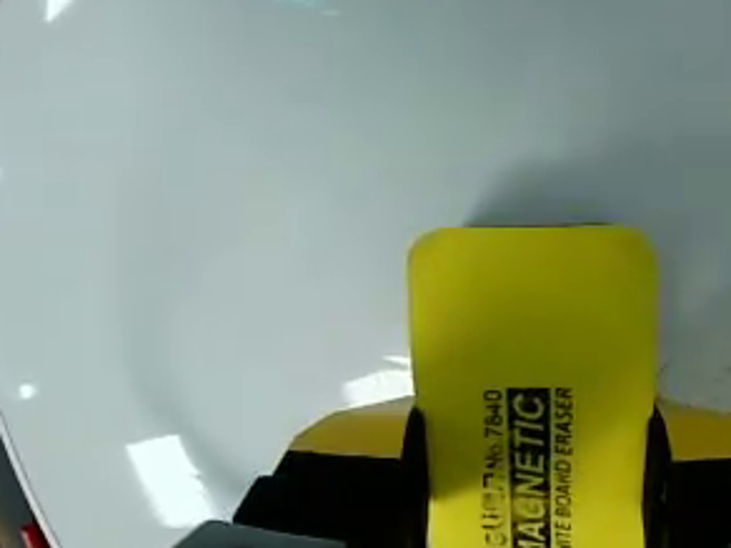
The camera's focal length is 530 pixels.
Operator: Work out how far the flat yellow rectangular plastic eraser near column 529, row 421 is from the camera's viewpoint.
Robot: 9.0 cm or so.
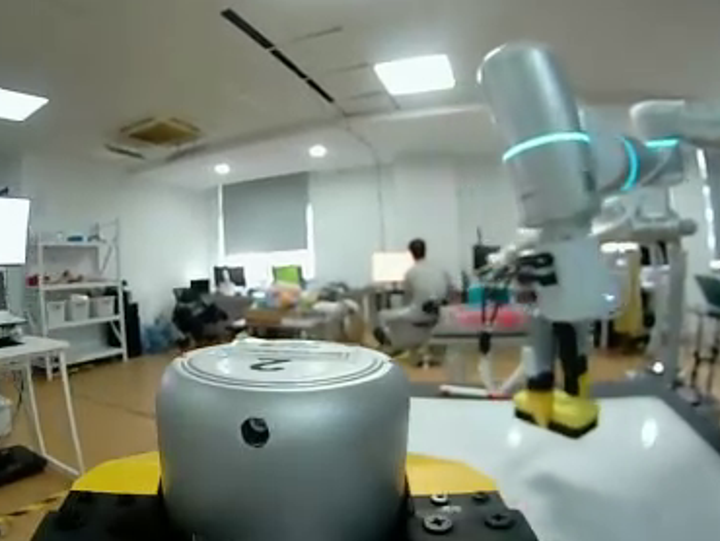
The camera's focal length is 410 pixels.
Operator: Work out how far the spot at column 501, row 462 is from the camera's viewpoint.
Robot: 48.8 cm or so.
